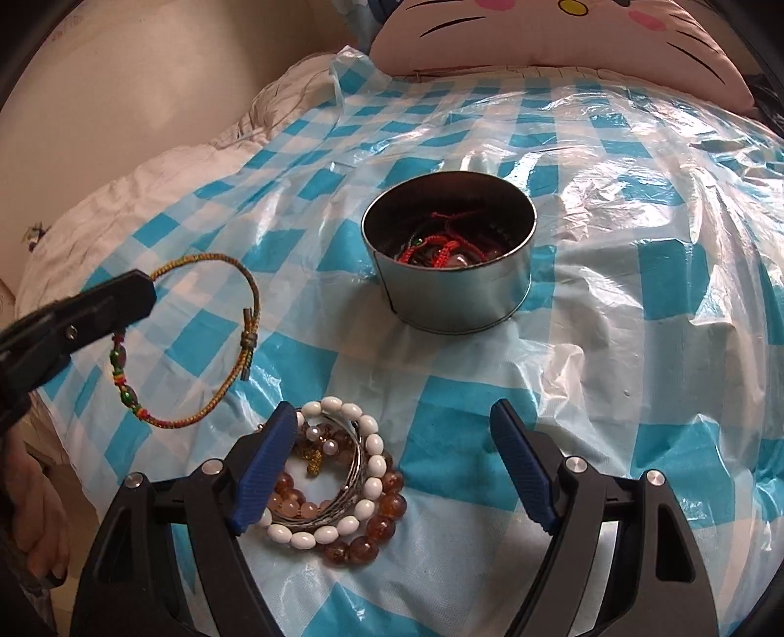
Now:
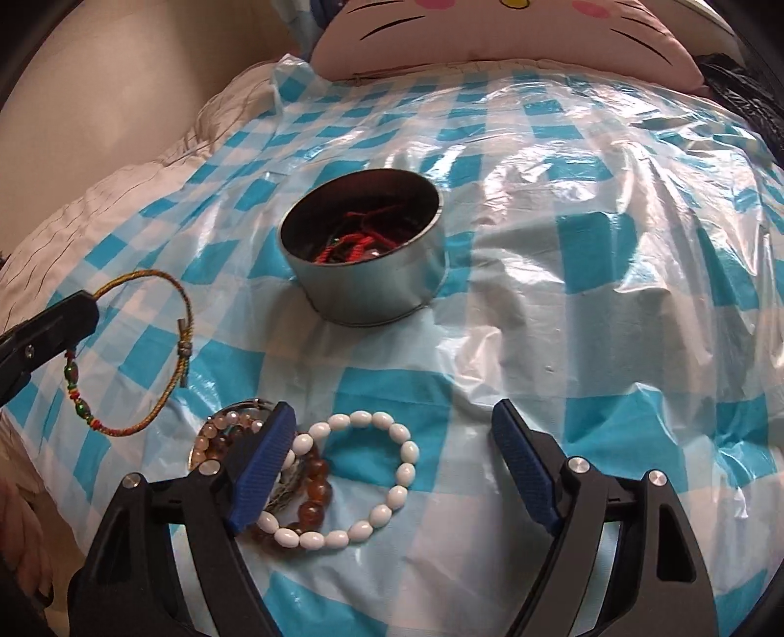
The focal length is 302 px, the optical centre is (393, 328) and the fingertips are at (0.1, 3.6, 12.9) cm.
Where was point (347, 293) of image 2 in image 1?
[435, 299]
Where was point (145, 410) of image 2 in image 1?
[196, 400]
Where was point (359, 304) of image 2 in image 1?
[447, 311]
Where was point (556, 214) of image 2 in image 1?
[636, 237]
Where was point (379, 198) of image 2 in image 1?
[462, 201]
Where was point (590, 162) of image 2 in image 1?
[661, 184]
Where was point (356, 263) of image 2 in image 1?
[448, 270]
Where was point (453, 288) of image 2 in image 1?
[537, 303]
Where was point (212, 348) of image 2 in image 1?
[276, 341]
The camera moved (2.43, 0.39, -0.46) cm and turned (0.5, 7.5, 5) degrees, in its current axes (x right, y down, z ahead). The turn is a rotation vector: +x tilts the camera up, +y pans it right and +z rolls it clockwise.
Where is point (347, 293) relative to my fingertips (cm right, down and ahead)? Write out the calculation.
In image 1: (435, 299)
Lens distortion: small
With the camera's turn undone = (435, 299) rotated by (-0.5, -7.5, -5) degrees = (393, 300)
Disparity in x = 393 - 347 = 46 px
Pixels from centre = 393 - 393 = 0 px
Depth = (focal length · move right - pixels from centre · move ahead) / disparity = (302 · 2.43 - 0 · (-0.46)) / 46 = (733.86 - 0) / 46 = 733.86 / 46 = 16.0 cm
Right of the camera = (x - centre x) · depth / focal length = (347 - 393) · 16.0 / 302 = -2.4 cm
Down from the camera = (y - centre y) · depth / focal length = (293 - 328) · 16.0 / 302 = -1.9 cm
Offset = (right, down, depth) - fingertips = (-2.4, -1.9, 16.0) - (0.1, 3.6, 12.9) = (-2.5, -5.5, 3.1) cm
If I closed now, would that point be between the fingertips? no
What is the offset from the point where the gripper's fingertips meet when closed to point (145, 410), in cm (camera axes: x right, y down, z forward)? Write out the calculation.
In image 1: (196, 400)
Lens distortion: too large to triangulate
Estimated depth ≈ 15.6 cm
Right of the camera ≈ -17.9 cm
Down from the camera ≈ 5.9 cm
Offset = (right, down, depth) - fingertips = (-17.9, 5.9, 15.6) - (0.1, 3.6, 12.9) = (-18.0, 2.3, 2.7) cm
If I closed now, would that point be between the fingertips? no
